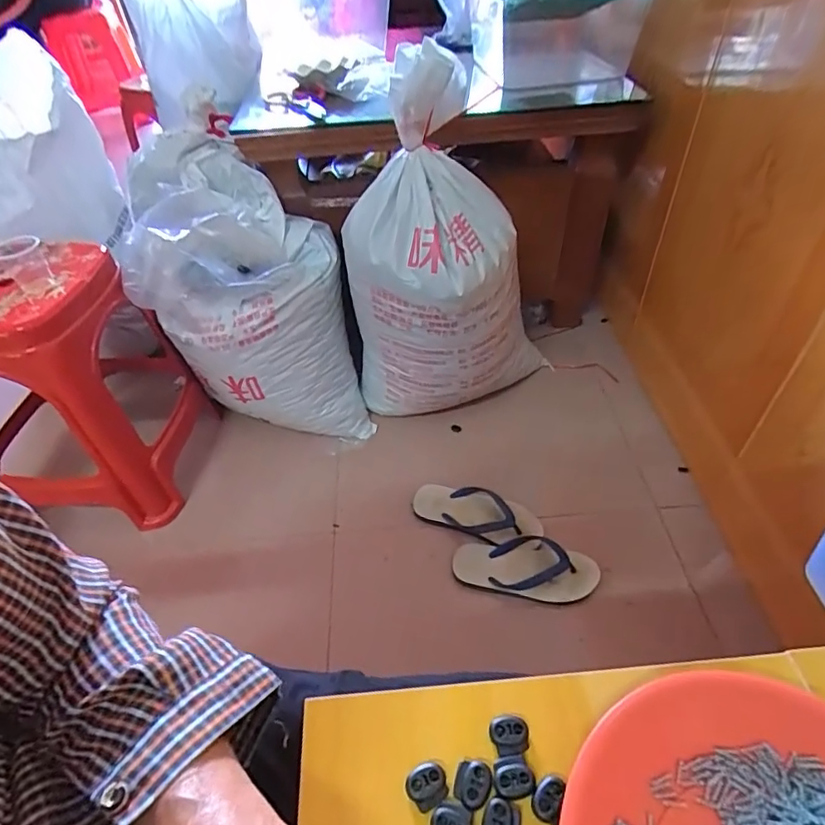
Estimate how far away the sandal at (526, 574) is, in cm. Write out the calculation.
Endpoints: (457, 548), (599, 581)
Actual size ≈ 24.8 cm
Size in the image = √((599 − 457)² + (581 − 548)²) = 146 px
Focal length ≈ 530 px
Distance from the camera = focal length × actual size / size in the image = 530 × 24.8 / 146 = 90.0 cm
